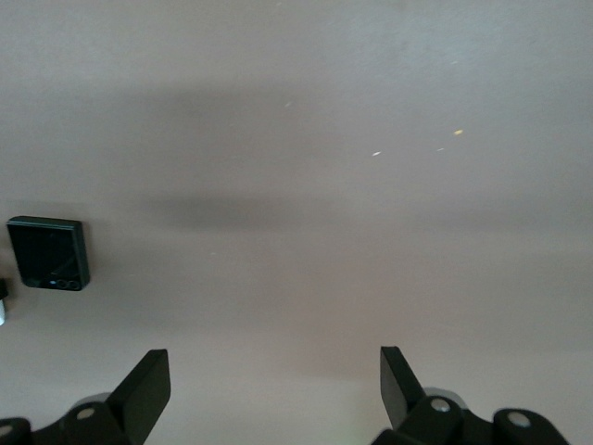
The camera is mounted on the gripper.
- width of the phone in scene: 77 millimeters
- the phone distance from viewpoint: 393 millimeters
